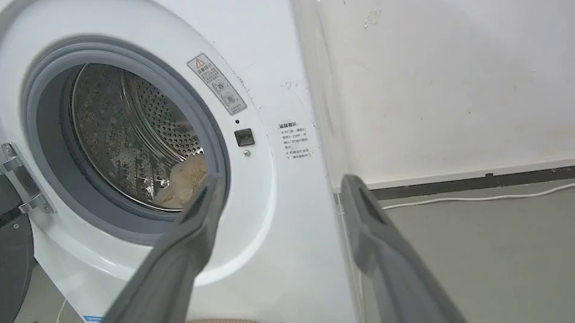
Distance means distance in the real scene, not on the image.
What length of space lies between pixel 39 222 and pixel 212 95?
43.8cm

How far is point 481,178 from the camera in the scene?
0.88 meters

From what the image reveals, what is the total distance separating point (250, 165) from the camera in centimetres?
40.0

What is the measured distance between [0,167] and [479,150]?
1089 millimetres

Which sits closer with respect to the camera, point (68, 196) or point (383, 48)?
point (68, 196)

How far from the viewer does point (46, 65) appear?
1.262ft

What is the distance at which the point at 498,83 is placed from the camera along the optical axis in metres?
0.78

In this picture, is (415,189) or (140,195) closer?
(140,195)

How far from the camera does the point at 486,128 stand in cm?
82.9

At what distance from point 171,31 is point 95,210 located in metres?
0.36

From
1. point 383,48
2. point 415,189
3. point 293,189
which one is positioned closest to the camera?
point 293,189

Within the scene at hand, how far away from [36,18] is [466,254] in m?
0.93

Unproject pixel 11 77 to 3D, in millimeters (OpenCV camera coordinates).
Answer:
(-402, -123, 403)

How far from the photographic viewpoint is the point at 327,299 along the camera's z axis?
0.46m

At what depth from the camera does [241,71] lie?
325 mm

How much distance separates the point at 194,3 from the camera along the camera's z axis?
0.993ft

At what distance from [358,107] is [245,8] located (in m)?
0.62

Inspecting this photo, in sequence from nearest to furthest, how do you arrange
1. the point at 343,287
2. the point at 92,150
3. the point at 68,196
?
the point at 343,287 → the point at 68,196 → the point at 92,150

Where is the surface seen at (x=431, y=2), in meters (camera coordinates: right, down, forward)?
(0.341, -0.379, 0.719)

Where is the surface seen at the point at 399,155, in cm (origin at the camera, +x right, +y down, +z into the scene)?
(33.4, -1.7, 90.8)

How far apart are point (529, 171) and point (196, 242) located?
1041mm

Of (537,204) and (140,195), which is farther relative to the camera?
(537,204)

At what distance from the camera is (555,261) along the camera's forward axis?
643 millimetres
